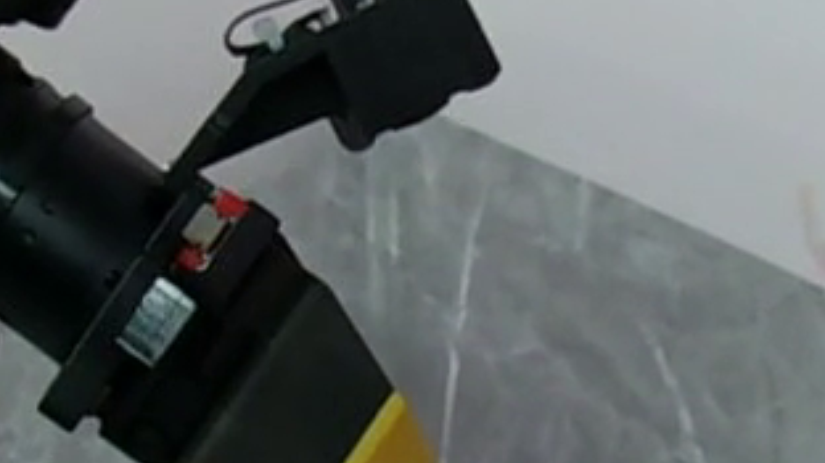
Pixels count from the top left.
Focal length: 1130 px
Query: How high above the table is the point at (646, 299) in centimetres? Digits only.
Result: 0.0
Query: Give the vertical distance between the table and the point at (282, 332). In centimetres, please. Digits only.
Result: 21.9
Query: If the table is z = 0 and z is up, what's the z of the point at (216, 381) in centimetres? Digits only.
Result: 20.9
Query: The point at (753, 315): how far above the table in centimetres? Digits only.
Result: 0.0
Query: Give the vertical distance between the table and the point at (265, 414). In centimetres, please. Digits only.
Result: 20.2
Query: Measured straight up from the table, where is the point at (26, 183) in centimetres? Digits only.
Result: 25.8
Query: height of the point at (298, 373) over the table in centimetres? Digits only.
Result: 21.0
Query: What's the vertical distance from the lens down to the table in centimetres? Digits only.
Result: 37.2
